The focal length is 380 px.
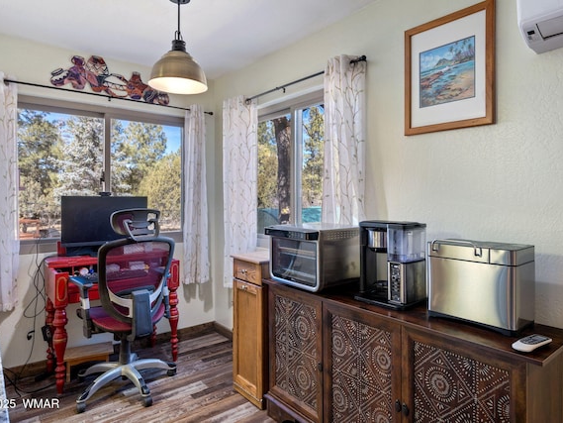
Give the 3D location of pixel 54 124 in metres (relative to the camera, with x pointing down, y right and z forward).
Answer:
(-0.71, -1.84, 3.12)

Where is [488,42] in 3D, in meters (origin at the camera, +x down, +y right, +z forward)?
(-0.78, 0.95, 1.69)

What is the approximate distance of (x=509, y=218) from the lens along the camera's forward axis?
5.44 ft

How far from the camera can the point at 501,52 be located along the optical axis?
1.67m

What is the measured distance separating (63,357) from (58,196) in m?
1.25

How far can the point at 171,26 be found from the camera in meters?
2.59

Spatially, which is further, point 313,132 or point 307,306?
point 313,132

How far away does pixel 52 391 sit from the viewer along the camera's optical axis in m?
2.70

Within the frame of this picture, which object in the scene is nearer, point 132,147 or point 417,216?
point 417,216

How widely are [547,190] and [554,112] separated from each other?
0.33m

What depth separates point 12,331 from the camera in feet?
9.51

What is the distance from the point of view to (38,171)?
10.0 ft

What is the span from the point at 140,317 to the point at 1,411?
1814mm

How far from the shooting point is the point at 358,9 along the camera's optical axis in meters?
2.30

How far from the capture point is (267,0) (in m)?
2.23

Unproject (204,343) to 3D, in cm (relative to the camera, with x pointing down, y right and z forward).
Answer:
(123, -72, 354)

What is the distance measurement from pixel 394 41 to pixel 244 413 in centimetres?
242

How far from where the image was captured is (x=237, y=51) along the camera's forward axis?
3.03 metres

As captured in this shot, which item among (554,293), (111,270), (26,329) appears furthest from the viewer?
(26,329)

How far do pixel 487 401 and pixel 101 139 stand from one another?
331cm

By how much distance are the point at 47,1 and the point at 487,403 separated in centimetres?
304

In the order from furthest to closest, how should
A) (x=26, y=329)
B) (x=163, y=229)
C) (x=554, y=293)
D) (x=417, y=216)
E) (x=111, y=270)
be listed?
(x=163, y=229), (x=26, y=329), (x=111, y=270), (x=417, y=216), (x=554, y=293)

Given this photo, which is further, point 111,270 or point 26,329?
point 26,329
